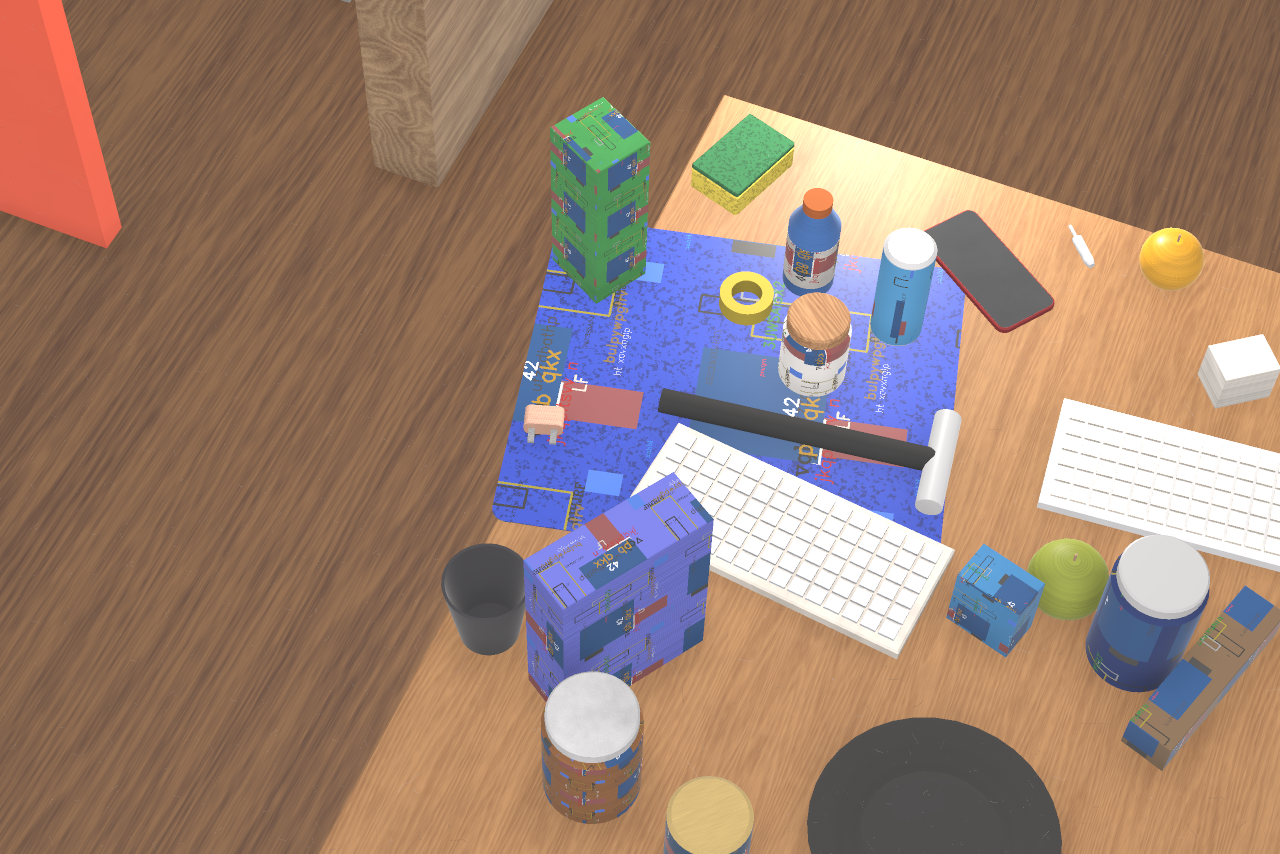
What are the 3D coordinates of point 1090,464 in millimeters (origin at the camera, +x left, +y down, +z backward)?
(-443, 37, -2219)

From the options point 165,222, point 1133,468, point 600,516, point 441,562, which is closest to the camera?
point 600,516

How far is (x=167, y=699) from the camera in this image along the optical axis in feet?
9.921

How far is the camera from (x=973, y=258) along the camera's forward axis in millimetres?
2373

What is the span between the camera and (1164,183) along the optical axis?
3.572 m

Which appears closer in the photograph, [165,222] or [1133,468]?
[1133,468]

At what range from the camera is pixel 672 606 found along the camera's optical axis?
201.8 centimetres

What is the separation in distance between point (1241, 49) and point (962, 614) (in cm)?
194.2

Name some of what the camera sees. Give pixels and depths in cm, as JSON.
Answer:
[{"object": "sponge", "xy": [742, 164], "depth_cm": 240.2}]

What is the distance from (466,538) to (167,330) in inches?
22.99

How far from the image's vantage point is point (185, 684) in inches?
119.57

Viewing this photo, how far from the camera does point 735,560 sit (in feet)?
7.055

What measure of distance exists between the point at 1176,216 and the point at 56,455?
5.721 ft

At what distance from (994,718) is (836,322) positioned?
416 mm

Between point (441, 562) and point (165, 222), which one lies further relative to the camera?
point (165, 222)

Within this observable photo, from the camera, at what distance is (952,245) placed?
2.382m

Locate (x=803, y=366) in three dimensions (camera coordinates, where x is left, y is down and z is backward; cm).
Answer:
(-16.2, -6.0, -223.1)

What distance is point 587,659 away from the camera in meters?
1.988
